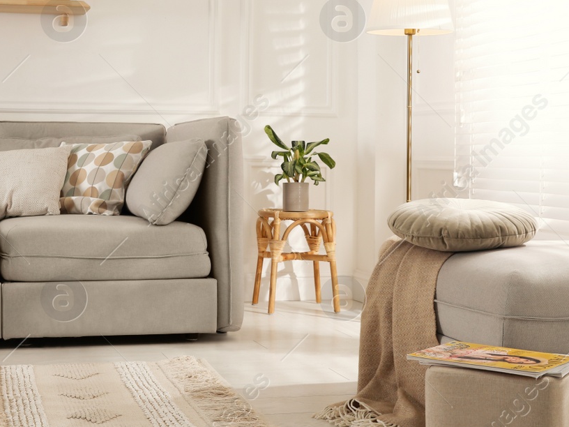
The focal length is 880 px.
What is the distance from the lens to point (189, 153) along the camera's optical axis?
3.34 metres

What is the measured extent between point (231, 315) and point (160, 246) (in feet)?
1.28

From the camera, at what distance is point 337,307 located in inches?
163

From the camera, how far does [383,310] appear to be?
2.55 metres

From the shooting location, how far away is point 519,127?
138 inches

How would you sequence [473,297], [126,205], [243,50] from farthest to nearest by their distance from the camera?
[243,50]
[126,205]
[473,297]

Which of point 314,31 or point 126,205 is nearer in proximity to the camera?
point 126,205

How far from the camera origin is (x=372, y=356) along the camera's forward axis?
2.58 m

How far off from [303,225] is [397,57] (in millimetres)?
914

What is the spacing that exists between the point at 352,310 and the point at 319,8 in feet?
4.96

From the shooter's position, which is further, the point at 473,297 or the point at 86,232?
the point at 86,232

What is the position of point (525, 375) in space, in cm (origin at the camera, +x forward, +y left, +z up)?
(185, -48, -32)

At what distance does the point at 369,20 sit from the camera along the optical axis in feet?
12.0

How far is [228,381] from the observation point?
2.82 m

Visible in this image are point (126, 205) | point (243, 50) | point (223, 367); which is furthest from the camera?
point (243, 50)

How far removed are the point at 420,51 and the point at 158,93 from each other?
1.26 m

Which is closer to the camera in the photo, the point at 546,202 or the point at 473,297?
the point at 473,297

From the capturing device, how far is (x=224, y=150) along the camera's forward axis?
336 cm

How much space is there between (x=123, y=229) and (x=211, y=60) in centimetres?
134

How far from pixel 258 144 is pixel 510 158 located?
1.29 metres

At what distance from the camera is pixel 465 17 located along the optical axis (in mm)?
3841

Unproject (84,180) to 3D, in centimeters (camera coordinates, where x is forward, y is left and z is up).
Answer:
(359, 82, 14)

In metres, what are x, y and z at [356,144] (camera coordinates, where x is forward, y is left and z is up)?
(4.56, -0.37, 0.36)
